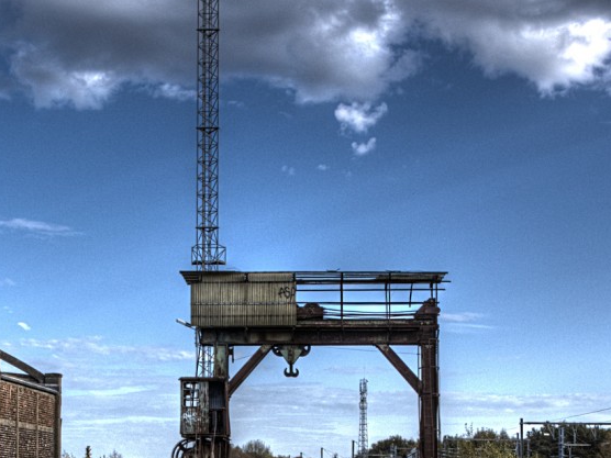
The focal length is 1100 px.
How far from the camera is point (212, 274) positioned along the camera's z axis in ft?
104

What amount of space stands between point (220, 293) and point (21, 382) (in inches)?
283

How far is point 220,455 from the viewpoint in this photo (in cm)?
3214

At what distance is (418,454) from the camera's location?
34.7 meters

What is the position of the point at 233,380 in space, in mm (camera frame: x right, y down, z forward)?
(-2105, 4440, 32117)

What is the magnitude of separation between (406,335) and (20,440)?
12.3 m

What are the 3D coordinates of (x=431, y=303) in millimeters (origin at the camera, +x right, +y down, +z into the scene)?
(3531, 2137, 32064)

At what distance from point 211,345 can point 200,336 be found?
0.52m

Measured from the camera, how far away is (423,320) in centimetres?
3206

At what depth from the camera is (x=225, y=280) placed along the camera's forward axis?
1255 inches

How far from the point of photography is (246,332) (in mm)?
31887

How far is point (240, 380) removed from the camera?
105 feet

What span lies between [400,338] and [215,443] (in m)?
6.18

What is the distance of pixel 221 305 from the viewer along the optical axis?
31.6 m

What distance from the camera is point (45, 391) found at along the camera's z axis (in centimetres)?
3635

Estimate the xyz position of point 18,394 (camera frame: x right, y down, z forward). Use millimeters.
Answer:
(-8895, 5165, 33274)
